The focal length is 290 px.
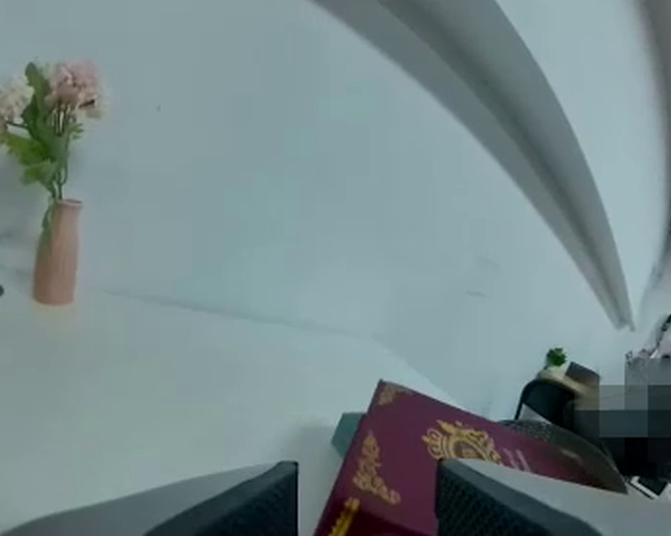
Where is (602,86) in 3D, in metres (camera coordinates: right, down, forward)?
(0.843, -0.646, 0.671)

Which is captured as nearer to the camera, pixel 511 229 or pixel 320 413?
pixel 320 413

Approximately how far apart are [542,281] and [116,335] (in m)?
1.338

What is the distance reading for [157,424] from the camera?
0.690 ft

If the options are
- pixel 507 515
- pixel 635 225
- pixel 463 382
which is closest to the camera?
pixel 507 515

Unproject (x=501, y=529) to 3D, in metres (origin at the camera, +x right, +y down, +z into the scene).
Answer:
(0.045, 0.073, 0.054)

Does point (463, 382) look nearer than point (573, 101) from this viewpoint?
No

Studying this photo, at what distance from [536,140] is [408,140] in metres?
0.506

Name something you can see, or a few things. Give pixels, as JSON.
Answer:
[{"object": "red book", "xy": [416, 494]}]

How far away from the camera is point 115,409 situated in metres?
0.205

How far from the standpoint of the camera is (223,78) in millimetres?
425

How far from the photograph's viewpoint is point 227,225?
0.488 m

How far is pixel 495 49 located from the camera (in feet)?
1.755

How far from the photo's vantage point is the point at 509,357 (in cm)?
106.5

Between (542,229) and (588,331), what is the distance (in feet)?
4.477

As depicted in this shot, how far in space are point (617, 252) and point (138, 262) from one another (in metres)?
1.853

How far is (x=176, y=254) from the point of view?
18.18 inches

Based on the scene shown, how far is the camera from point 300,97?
0.486m
